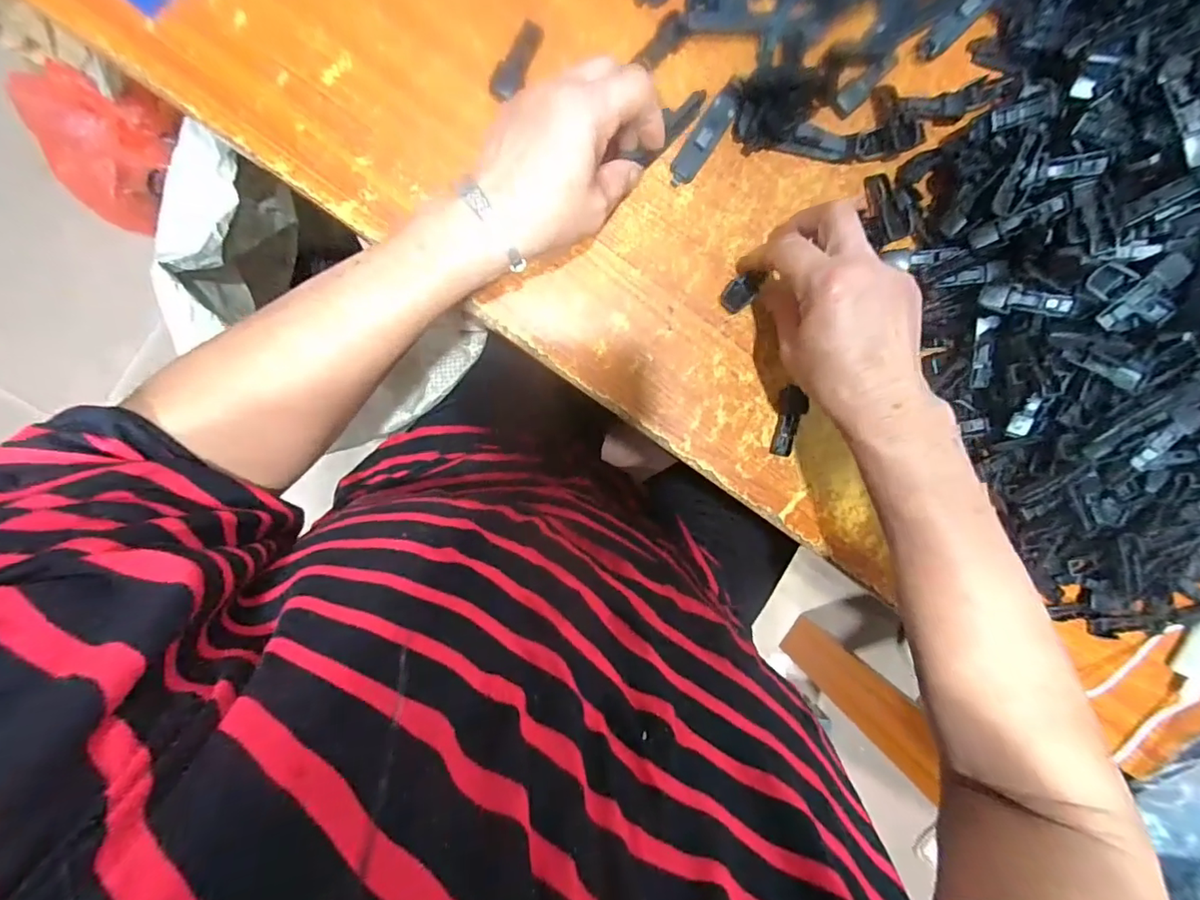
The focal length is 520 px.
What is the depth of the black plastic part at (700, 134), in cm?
34.6
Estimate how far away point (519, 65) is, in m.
0.33
